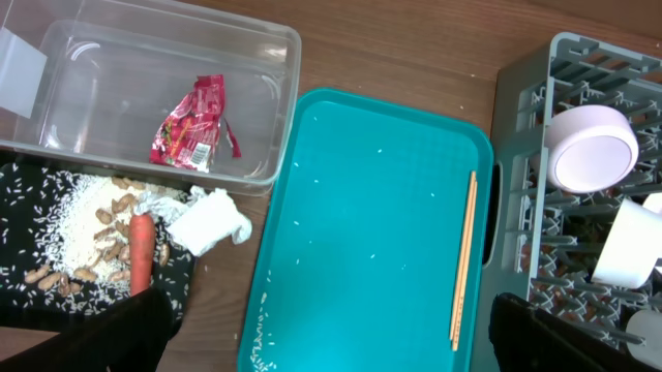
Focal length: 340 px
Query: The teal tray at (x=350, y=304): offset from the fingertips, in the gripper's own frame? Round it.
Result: 2 cm to the right; 27 cm down; 26 cm forward.
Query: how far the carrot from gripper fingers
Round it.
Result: 37 cm.
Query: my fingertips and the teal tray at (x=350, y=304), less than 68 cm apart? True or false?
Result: True.
